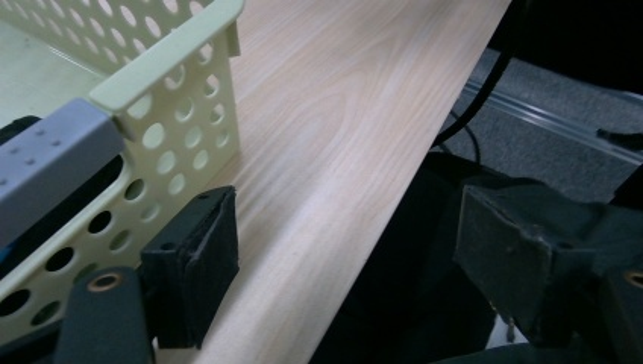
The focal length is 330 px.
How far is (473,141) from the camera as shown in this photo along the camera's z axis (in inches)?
41.44

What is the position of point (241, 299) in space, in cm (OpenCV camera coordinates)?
(-3.3, 4.8, 13.5)

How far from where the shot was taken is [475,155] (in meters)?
1.032

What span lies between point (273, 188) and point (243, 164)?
0.073 ft

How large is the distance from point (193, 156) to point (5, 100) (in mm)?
136

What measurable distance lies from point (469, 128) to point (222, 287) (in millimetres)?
1159

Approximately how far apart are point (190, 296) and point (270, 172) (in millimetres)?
107

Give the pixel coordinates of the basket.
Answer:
(182, 69)

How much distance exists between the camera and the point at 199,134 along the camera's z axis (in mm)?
136

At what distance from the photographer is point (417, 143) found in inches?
7.47

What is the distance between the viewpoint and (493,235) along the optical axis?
8.1cm

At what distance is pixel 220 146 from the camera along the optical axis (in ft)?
0.509

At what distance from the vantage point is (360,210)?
162mm

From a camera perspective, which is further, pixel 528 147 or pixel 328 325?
pixel 528 147

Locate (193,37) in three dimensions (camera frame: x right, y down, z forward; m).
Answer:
(-0.037, -0.042, 0.094)

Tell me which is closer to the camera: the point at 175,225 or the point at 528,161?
the point at 175,225

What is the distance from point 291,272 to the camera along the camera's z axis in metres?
0.143

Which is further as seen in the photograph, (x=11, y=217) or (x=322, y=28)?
(x=322, y=28)
